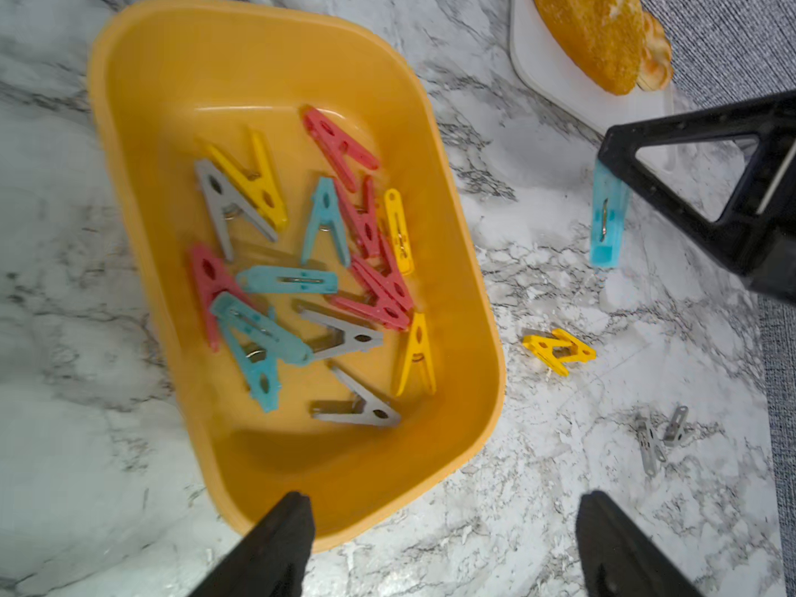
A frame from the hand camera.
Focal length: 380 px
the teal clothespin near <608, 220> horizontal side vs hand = right
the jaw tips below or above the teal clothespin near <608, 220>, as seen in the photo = below
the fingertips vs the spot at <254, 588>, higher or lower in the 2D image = higher
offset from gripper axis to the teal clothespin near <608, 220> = 93 mm right, then 30 mm up
